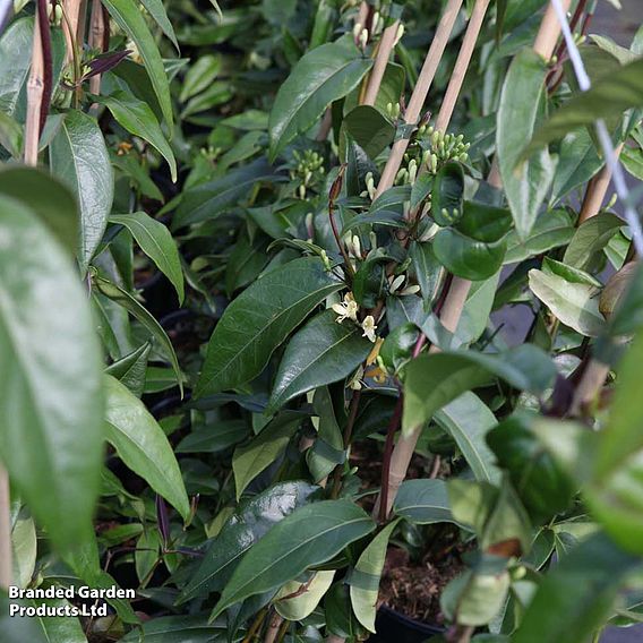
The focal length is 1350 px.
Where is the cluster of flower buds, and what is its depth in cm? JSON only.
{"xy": [307, 170], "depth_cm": 100.5}
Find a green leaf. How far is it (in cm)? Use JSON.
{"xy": [514, 137], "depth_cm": 64.4}
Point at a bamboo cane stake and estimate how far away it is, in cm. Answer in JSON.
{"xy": [380, 62], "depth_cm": 89.9}
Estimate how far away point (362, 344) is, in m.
0.77
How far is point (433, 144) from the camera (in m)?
0.76
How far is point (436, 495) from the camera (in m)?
0.74
